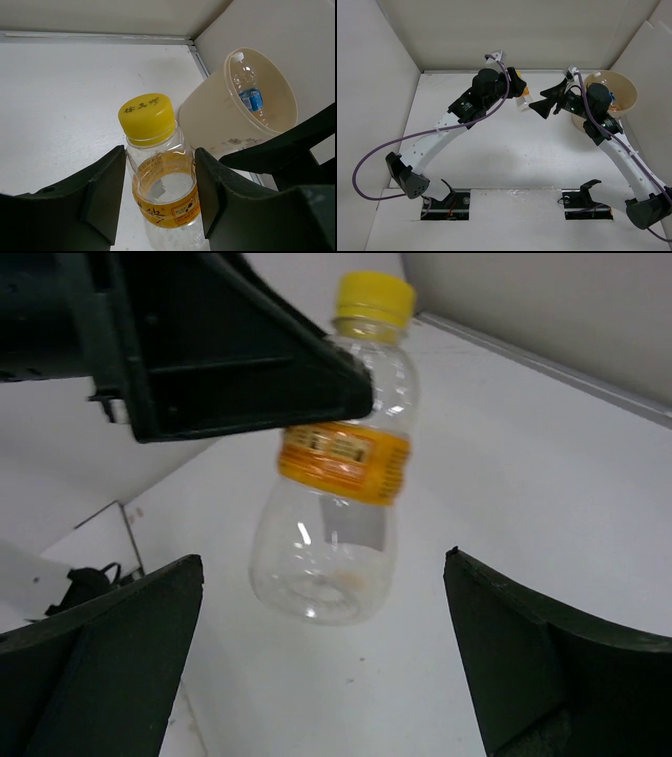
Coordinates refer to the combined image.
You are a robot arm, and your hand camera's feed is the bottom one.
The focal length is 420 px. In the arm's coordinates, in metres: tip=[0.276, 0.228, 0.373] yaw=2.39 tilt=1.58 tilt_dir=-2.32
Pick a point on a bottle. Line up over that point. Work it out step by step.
Bottle: at (342, 494)
Going straight down, the gripper lands at: (435, 746)
Error right in the image ≈ 0.006 m (as if seen from straight overhead; perspective puts the point's pixel left of the landing spot)
Error up in the image ≈ 0.033 m
Image right, in the arm's axes = (cos(yaw), sin(yaw)) = (cos(2.39), sin(2.39)) = (-0.731, 0.683)
Image up, in the arm's axes = (-sin(yaw), cos(yaw)) = (-0.683, -0.731)
Move = error right · image right + error up · image up = 0.006 · (-0.731, 0.683) + 0.033 · (-0.683, -0.731) = (-0.027, -0.020) m
New position = tip + move = (0.276, 0.228) + (-0.027, -0.020) = (0.249, 0.208) m
Length of the move = √((-0.027)² + (-0.020)²) = 0.034 m
Lined up before the move (within 0.02 m)? 0.034 ≥ 0.02, so no
